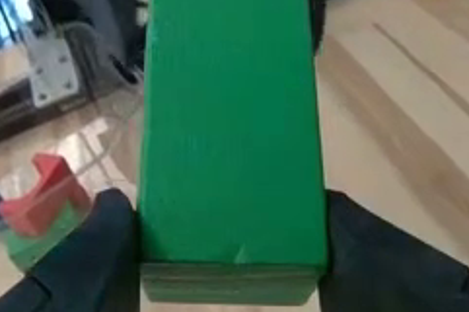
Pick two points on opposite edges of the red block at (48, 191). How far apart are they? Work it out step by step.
Actual size ≈ 6.2 cm
Opposite edges: (6, 221), (72, 176)
Size in pixels = √((72 − 6)² + (221 − 176)²) = 80 px
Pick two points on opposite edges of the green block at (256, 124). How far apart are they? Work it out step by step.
Actual size ≈ 2.9 cm
Opposite edges: (145, 127), (318, 123)
Size in pixels = √((318 − 145)² + (127 − 123)²) = 173 px
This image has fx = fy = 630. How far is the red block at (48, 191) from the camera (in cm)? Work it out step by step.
Depth = focal length × actual size ÷ size in pixels = 630 × 6.2 ÷ 80 = 48.8 cm
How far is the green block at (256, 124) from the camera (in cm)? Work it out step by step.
Depth = focal length × actual size ÷ size in pixels = 630 × 2.9 ÷ 173 = 10.6 cm
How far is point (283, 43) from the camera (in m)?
0.112
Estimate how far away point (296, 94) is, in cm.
10.7
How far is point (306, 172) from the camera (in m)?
0.100
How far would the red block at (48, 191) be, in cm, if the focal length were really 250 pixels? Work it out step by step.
Depth = focal length × actual size ÷ size in pixels = 250 × 6.2 ÷ 80 = 19.4 cm
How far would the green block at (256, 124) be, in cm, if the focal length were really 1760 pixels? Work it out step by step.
Depth = focal length × actual size ÷ size in pixels = 1760 × 2.9 ÷ 173 = 29.5 cm
